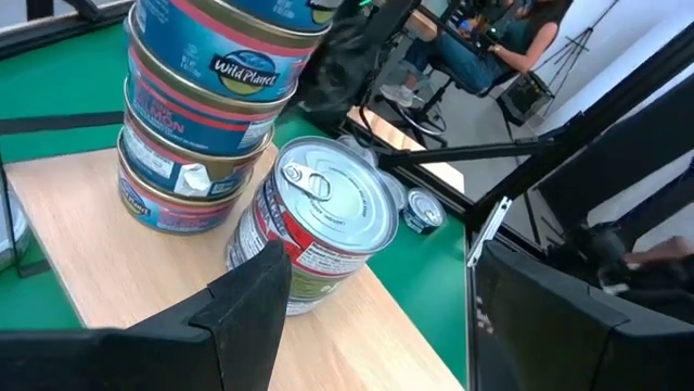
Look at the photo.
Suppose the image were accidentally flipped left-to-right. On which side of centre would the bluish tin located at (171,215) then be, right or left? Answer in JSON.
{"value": "right"}
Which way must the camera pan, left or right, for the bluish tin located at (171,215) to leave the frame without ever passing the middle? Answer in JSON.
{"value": "right"}
